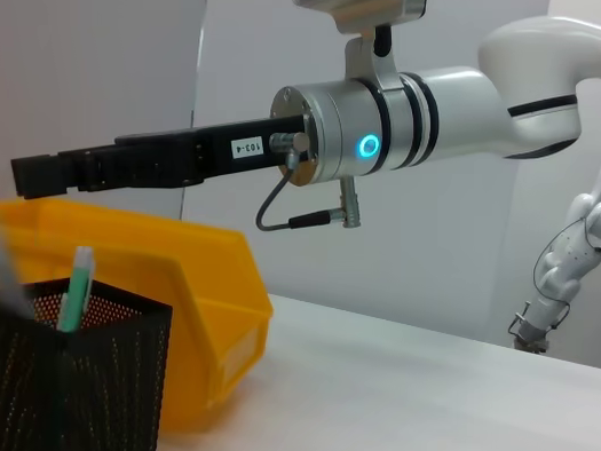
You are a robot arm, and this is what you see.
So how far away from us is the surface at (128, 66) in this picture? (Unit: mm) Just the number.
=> 725
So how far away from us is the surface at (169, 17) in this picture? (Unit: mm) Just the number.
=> 787
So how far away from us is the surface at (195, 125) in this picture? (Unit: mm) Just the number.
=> 876
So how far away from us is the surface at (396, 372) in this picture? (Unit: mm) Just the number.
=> 639
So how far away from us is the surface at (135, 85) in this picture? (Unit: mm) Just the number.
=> 743
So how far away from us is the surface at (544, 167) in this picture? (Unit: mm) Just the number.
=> 2294
